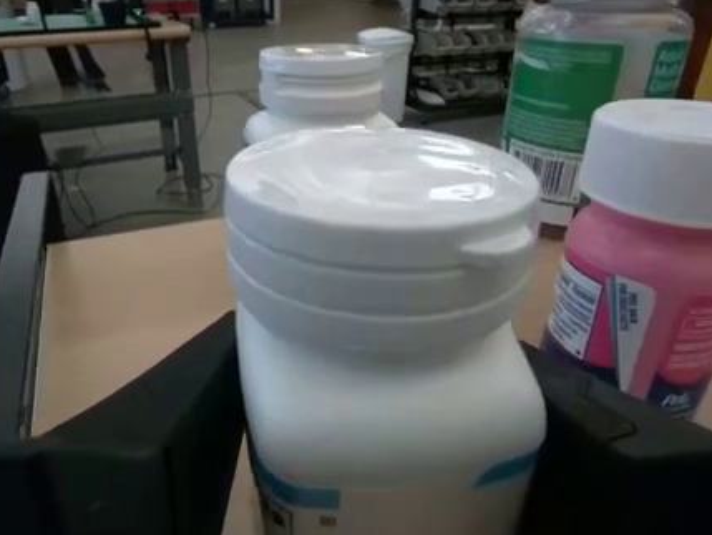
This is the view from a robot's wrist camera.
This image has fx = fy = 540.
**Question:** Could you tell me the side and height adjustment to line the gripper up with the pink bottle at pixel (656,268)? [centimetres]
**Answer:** That's 6.4 cm right and 1.3 cm up.

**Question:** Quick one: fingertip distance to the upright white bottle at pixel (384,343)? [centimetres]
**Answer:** About 4.8 cm from the upright white bottle at pixel (384,343).

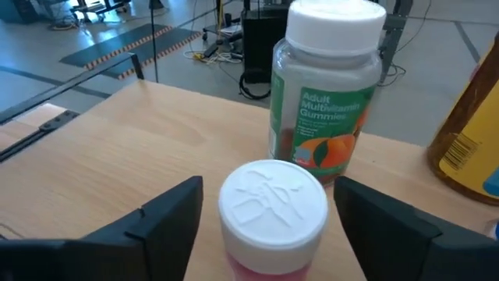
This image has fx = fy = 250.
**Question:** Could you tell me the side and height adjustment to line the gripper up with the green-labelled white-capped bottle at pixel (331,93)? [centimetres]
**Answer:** That's 3.4 cm right and 3.3 cm up.

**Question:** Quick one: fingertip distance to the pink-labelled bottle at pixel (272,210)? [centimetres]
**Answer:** About 2.4 cm from the pink-labelled bottle at pixel (272,210).

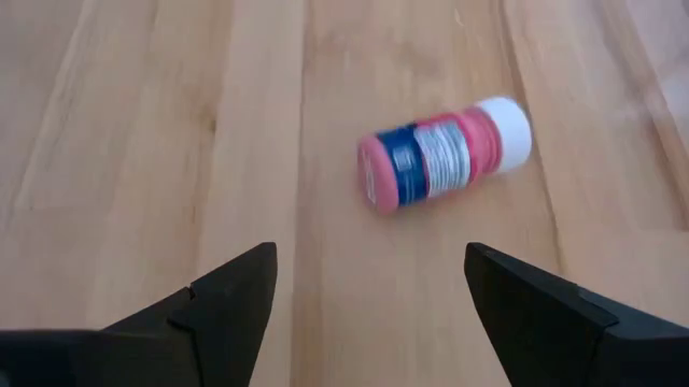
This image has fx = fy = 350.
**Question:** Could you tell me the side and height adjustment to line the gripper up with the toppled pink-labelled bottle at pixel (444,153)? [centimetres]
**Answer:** That's 3.8 cm right and 1.7 cm up.

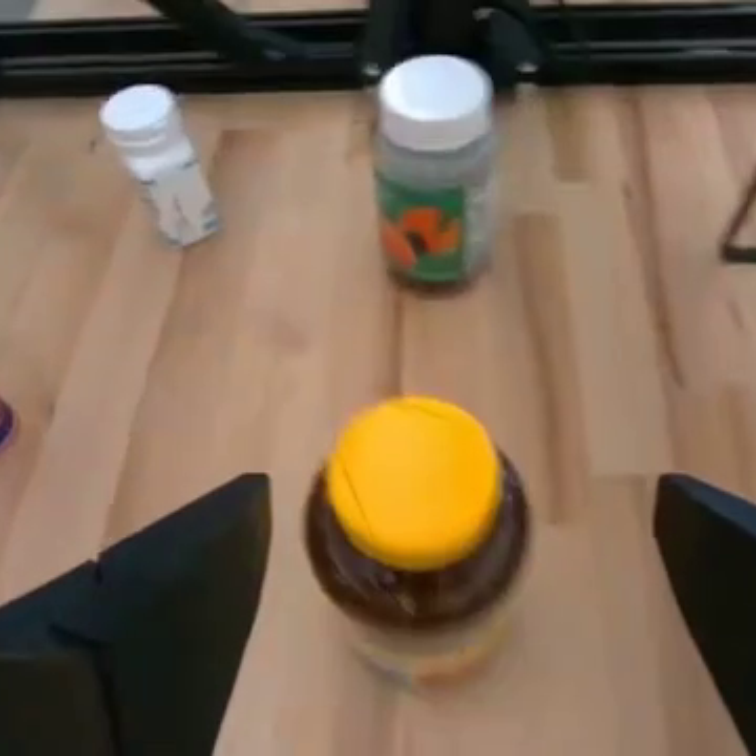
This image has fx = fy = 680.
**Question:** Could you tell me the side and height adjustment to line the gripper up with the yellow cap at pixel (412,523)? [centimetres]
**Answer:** That's 0.9 cm left and 4.8 cm down.

